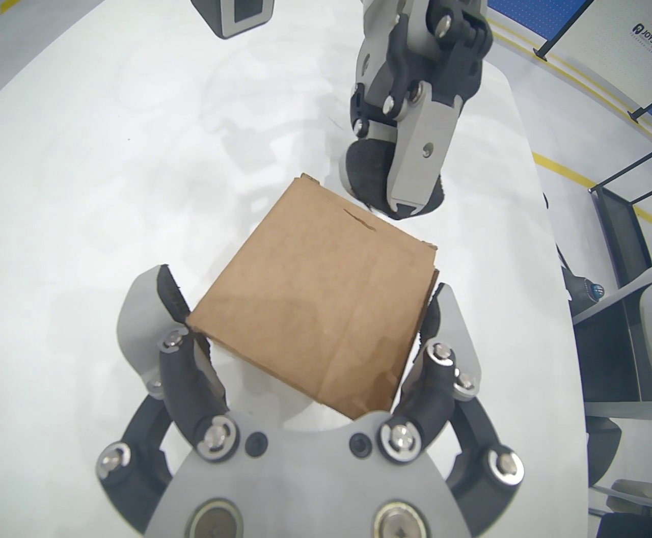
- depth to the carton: 9.2 cm
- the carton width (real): 8.1 cm
